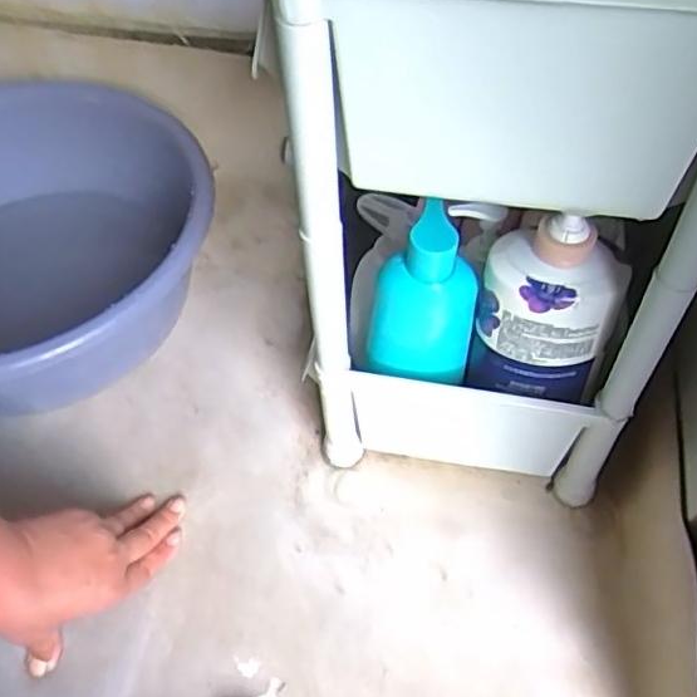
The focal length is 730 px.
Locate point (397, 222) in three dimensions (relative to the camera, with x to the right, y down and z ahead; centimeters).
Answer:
(3.7, -9.6, 55.7)

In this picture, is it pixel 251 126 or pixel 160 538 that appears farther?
pixel 251 126

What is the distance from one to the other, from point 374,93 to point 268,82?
474mm

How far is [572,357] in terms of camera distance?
48.9cm

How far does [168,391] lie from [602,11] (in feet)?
1.650

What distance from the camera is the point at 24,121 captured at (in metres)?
0.736

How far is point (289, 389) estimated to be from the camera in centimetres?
66.5

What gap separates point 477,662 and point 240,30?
0.612 meters

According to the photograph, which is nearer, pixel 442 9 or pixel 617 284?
pixel 442 9

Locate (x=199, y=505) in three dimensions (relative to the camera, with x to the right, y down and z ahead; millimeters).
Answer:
(-124, 130, 607)

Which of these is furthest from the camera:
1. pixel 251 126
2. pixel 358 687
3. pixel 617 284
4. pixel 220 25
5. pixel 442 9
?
pixel 251 126

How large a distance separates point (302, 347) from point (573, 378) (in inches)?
11.00

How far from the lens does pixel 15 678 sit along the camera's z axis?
1.750ft

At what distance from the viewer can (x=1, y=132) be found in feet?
2.425

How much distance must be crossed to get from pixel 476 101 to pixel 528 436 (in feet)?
0.948

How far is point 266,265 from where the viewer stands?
0.754 m

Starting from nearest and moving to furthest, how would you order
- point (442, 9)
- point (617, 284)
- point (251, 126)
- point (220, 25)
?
point (442, 9) → point (617, 284) → point (220, 25) → point (251, 126)

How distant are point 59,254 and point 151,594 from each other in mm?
421

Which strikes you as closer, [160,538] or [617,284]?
[617,284]

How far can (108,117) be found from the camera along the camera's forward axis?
0.729m

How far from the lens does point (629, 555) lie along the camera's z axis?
21.31 inches

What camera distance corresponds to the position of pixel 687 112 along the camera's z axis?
0.307 metres

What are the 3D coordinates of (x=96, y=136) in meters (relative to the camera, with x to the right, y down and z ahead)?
(-0.254, -0.214, 0.740)
